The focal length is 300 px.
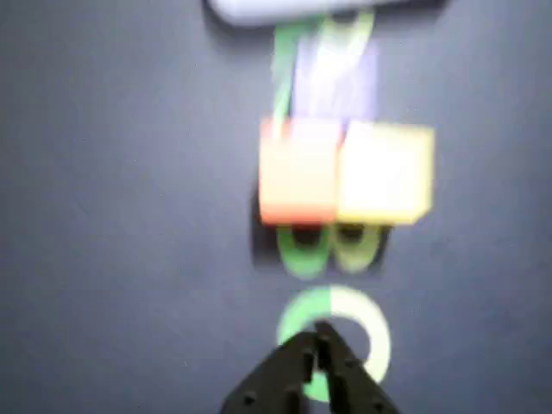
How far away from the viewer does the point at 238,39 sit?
12.7cm

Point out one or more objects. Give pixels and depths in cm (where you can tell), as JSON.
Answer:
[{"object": "orange block", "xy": [297, 173], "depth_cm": 8.9}, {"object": "yellow block", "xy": [385, 173], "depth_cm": 9.0}, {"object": "purple block", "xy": [338, 79]}]

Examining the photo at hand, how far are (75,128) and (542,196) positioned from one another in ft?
0.63

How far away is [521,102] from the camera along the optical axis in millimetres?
130

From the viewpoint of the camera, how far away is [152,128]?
4.71 inches

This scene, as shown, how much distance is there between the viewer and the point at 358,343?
0.12 meters

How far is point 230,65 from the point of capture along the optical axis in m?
0.13

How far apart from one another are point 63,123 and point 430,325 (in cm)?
16.3

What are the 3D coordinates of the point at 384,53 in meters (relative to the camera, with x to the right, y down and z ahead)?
(0.045, -0.065, 0.123)

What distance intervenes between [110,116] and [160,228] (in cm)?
4.9

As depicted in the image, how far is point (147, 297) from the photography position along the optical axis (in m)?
0.11

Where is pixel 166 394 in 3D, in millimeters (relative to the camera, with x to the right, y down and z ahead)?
(-40, 68, 112)

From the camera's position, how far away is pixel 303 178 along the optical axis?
0.292 ft

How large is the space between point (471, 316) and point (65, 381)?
0.15 meters

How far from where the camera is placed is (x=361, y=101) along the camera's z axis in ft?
0.40
